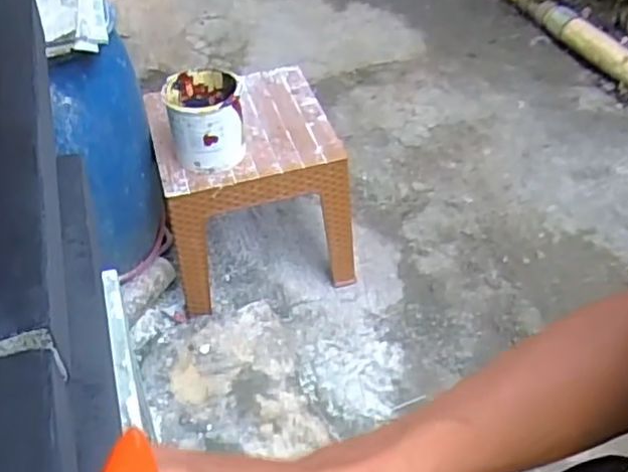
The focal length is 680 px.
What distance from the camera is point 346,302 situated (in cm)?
195.0

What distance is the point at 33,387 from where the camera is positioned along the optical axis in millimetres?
457

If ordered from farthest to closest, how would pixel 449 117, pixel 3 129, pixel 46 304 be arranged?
pixel 449 117 > pixel 3 129 > pixel 46 304

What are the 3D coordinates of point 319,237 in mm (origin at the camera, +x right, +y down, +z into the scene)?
(18, 3, 2198)

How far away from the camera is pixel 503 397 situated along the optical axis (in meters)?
0.36

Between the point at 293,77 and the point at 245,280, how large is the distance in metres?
0.61

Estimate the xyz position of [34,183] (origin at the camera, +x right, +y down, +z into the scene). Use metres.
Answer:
(-0.255, -0.048, 0.611)

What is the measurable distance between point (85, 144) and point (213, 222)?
0.64 meters

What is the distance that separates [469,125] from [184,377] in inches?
62.52

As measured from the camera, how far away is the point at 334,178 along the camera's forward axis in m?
1.73

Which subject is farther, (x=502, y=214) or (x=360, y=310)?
(x=502, y=214)

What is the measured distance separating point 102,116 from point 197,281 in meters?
0.51

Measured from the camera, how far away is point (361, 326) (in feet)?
6.22

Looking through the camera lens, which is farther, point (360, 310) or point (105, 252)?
point (360, 310)

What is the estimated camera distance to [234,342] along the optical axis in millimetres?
1769

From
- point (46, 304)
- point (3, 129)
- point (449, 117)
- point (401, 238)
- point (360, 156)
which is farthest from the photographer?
point (449, 117)

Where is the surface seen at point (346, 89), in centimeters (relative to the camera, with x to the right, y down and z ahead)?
(13.6, -61.1, 280.6)

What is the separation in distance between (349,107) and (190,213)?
1.27m

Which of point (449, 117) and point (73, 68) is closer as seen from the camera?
point (73, 68)

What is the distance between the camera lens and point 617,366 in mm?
389

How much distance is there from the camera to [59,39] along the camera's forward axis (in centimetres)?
125.1

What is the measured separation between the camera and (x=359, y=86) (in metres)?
2.86

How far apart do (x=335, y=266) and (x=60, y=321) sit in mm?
1488
